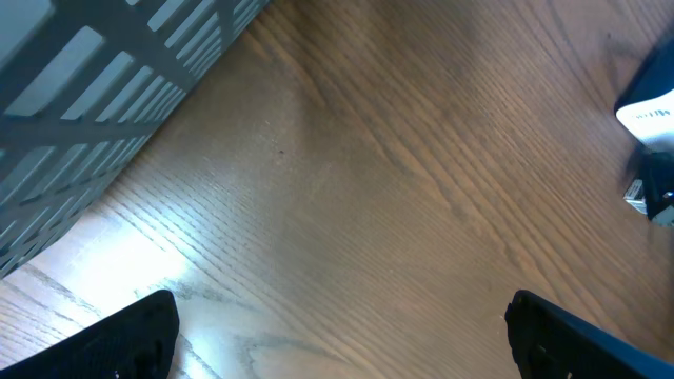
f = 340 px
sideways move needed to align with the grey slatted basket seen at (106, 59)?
7.6 centimetres left.

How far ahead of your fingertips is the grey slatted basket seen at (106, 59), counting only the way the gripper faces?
4.8 centimetres.

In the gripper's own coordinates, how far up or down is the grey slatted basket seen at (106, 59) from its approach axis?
6.2 centimetres up.

